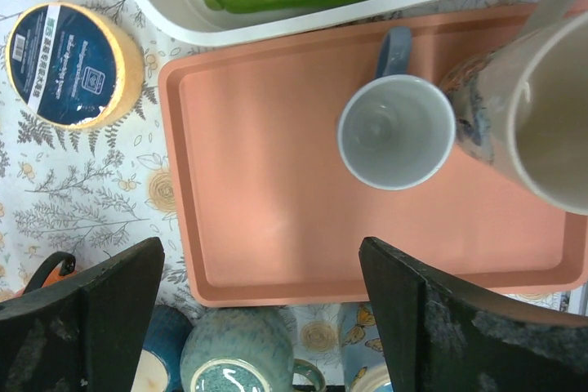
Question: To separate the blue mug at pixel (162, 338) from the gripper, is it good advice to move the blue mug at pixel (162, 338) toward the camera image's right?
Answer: no

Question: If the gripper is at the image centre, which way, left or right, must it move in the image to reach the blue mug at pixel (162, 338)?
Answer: left

